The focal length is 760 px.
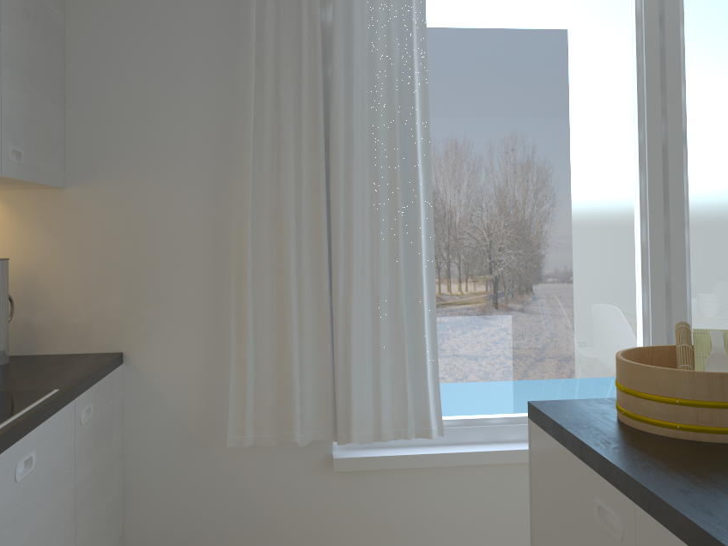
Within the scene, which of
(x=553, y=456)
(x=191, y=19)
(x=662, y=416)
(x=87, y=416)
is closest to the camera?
(x=662, y=416)

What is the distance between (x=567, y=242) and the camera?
9.97ft

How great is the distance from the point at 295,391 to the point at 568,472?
1.32m

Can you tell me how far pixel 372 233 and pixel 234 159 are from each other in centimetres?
57

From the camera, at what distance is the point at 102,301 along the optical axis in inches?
110

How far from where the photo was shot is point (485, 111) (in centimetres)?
298

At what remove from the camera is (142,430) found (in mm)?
2843

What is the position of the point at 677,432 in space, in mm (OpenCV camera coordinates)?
(630, 319, 1542)

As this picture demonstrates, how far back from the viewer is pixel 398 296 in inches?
110

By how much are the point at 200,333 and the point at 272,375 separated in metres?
0.31

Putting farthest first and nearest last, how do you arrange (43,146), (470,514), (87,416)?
(470,514) > (43,146) > (87,416)

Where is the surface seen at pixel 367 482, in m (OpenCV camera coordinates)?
(0.01, 0.78, 2.92)

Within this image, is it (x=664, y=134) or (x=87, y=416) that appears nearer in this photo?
(x=87, y=416)

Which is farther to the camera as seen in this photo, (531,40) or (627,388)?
(531,40)

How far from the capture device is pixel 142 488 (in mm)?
2853

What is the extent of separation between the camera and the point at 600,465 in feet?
4.76

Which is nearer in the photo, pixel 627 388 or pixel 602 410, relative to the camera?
pixel 627 388

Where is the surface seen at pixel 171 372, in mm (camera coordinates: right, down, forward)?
(-706, 361, 2840)

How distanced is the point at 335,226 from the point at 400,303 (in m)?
0.37

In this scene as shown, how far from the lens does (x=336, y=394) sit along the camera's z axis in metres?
2.77

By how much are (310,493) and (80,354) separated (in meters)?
0.98

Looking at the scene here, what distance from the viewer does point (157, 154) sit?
2.79 metres

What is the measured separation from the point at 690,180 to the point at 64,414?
2.47 metres
